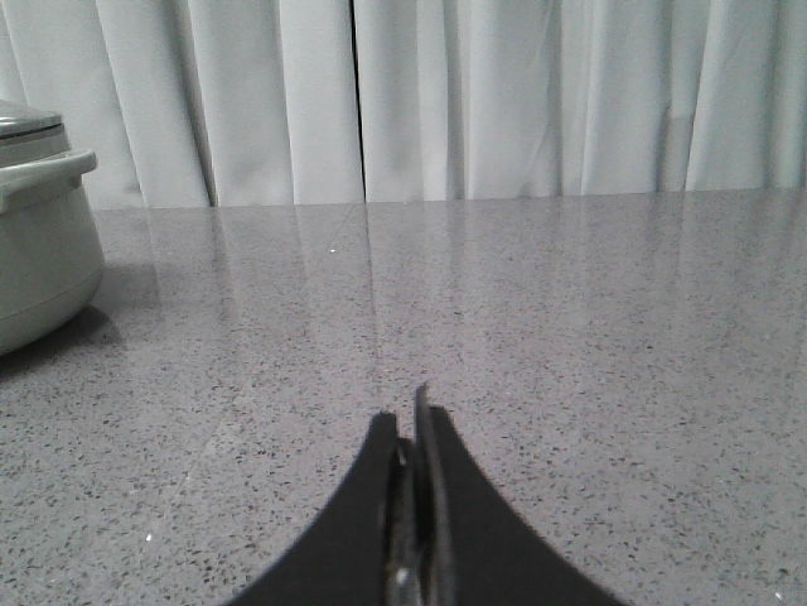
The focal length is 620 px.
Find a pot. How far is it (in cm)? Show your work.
Location: (52, 258)
Edge pixels: (51, 112), (51, 330)
Span in the image = 330 − 112 = 218 px
Actual span ≈ 14.3 cm
Distance from the camera = focal length × actual span ÷ span in the image = 620 × 14.3 ÷ 218 = 40.7 cm
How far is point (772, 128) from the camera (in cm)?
73.0
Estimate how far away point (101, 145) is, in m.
0.774
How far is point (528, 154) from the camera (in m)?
0.752
